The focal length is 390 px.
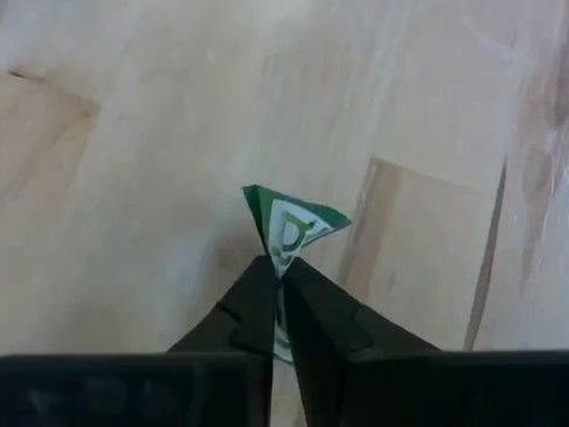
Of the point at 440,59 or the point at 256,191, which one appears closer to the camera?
the point at 256,191

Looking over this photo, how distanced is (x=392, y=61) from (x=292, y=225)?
0.070 m

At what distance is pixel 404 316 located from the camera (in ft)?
0.397

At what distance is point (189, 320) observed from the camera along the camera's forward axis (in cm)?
11.2

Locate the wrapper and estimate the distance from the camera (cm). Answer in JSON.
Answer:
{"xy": [286, 231], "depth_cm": 10.9}

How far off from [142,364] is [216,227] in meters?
0.085

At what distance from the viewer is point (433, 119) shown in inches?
5.24

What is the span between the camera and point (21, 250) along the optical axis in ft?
0.354

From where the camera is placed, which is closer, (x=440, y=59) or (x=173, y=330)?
(x=173, y=330)

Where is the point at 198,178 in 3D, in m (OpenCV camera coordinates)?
(-0.027, -0.011, 0.118)

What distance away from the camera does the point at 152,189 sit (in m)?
0.116

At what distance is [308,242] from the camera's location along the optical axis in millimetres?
114

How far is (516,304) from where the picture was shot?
0.415ft

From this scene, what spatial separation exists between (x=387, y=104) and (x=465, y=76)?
1.20 inches

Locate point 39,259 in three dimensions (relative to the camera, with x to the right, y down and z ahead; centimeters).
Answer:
(-7.3, 1.4, 10.8)

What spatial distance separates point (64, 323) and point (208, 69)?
0.296 ft

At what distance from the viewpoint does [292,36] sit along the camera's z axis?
5.16 inches
